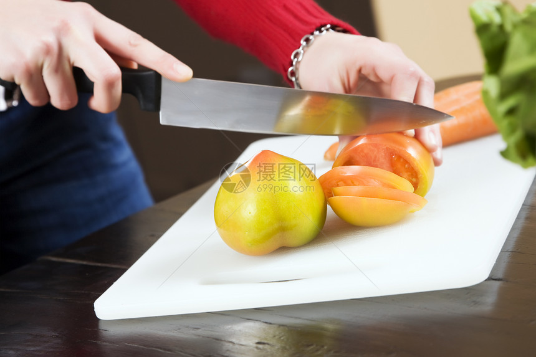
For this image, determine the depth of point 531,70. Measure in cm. 35.8 centimetres
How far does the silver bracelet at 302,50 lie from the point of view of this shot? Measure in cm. 69.0 centimetres
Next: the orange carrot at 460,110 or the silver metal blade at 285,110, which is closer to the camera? The silver metal blade
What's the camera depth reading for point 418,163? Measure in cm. 56.3 centimetres
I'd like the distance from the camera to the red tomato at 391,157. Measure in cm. 57.7 centimetres
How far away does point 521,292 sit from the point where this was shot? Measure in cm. 46.5 centimetres
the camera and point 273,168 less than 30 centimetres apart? No
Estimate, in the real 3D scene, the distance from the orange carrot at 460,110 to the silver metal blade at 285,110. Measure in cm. 19.2 centimetres
